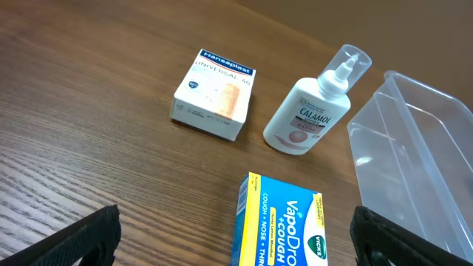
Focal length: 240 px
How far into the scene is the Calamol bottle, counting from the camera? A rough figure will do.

approx. 24 cm

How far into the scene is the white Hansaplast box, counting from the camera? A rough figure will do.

approx. 27 cm

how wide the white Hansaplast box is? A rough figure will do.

approx. 8 cm

